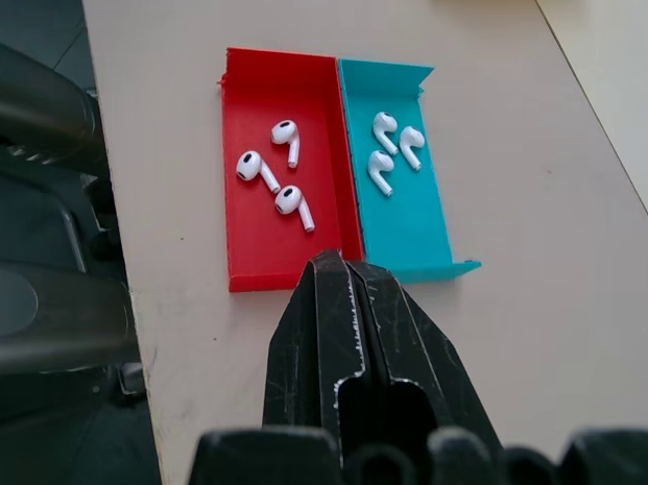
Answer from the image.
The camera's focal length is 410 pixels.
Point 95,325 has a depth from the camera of 37.4 centimeters.
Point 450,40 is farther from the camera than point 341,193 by 8.7 centimeters.
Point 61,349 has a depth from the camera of 34.5 centimeters.
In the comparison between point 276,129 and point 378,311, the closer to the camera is point 378,311.
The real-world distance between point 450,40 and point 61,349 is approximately 42.5 centimeters.
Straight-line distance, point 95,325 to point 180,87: 23.8 centimeters.
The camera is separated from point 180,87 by 27.4 centimeters.
